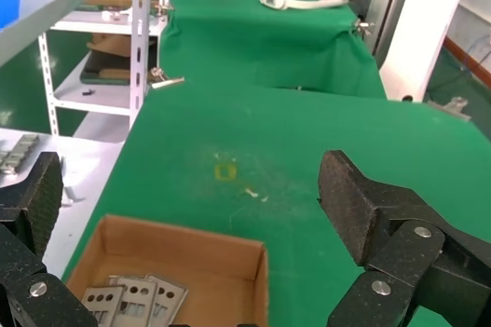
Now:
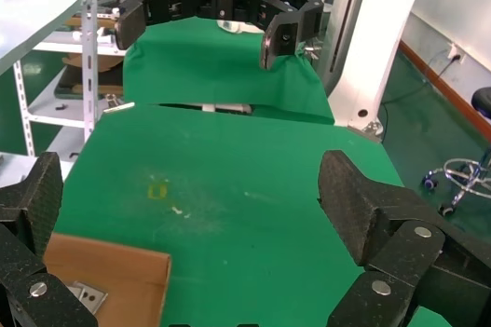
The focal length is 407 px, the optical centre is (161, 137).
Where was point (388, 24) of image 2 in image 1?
[440, 2]
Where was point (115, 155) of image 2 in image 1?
[171, 131]
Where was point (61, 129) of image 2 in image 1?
[86, 115]
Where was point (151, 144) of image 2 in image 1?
[210, 120]
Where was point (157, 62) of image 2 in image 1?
[196, 41]
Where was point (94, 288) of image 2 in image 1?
[168, 281]
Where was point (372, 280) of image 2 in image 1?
on the gripper
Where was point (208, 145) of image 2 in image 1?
[274, 122]
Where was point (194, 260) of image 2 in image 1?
[282, 250]
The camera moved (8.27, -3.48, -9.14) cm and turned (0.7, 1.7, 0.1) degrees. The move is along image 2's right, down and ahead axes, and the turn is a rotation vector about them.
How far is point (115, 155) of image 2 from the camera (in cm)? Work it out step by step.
In image 1: (171, 131)
Lens distortion: small
Without the rotation = (171, 131) rotated by (-0.7, -1.7, -0.1) degrees = (159, 136)
Shift in x = 159 - 115 = 44 px
Pixels from centre = 159 - 161 = -2 px
Depth = (focal length · move right - pixels from centre · move ahead) / shift = (407 · 8.27 - (-2) · (-9.14)) / 44 = (3365.89 - 18.28) / 44 = 3347.61 / 44 = 76.1 cm
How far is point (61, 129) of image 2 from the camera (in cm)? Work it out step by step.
In image 1: (86, 115)
Lens distortion: small
Without the rotation = (86, 115) rotated by (-0.7, -1.7, -0.1) degrees = (73, 120)
Shift in x = 73 - 61 = 12 px
Pixels from centre = 73 - 161 = -88 px
Depth = (focal length · move right - pixels from centre · move ahead) / shift = (407 · 8.27 - (-88) · (-9.14)) / 12 = (3365.89 - 804.32) / 12 = 2561.57 / 12 = 213.5 cm
